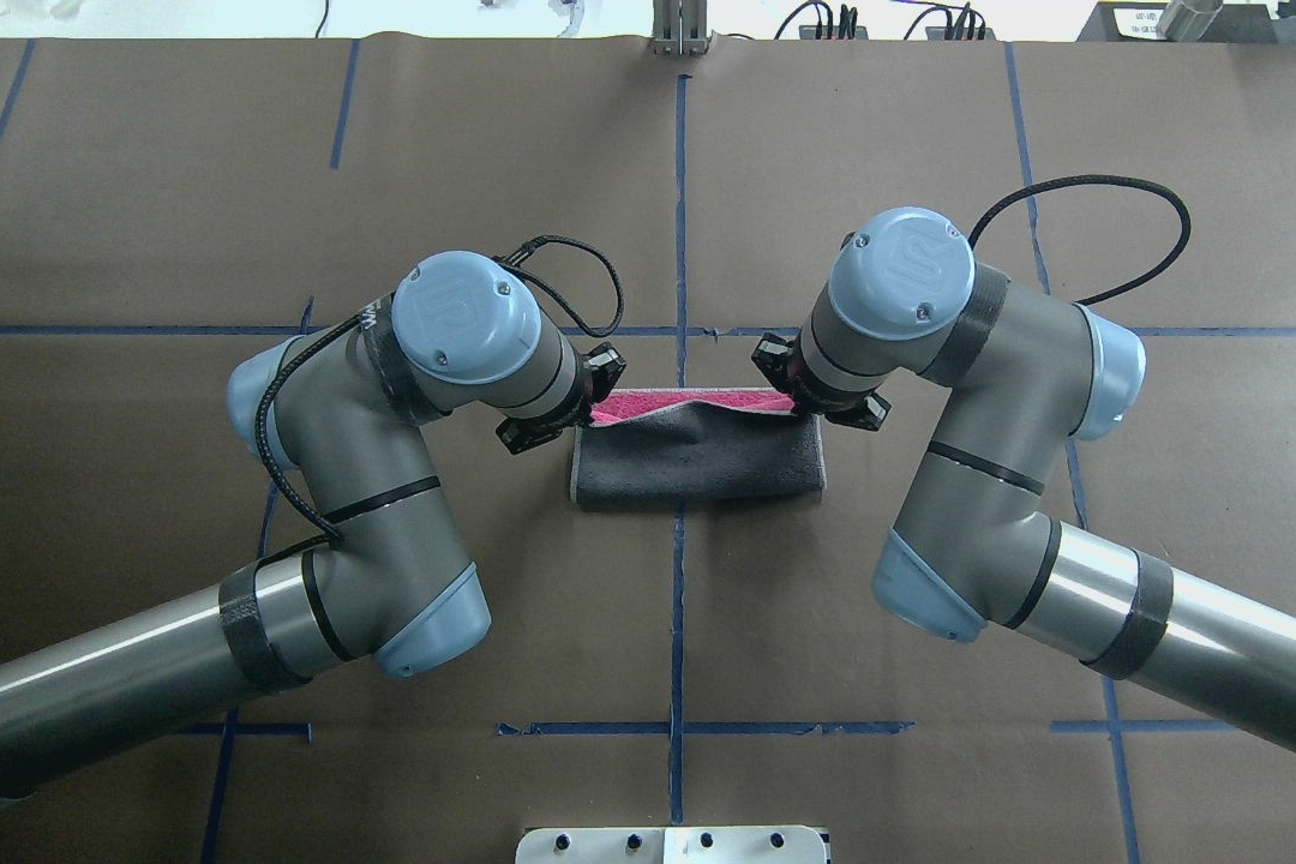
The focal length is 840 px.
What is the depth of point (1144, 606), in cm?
48.5
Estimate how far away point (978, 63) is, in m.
1.029
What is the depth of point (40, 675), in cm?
47.0
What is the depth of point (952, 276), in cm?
47.9
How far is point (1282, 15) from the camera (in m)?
1.133
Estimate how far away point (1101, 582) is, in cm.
49.1
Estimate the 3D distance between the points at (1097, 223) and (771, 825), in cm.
72.6
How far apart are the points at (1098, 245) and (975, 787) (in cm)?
59.4
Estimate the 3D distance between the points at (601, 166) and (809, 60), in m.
0.293
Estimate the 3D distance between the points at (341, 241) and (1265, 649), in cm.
91.5
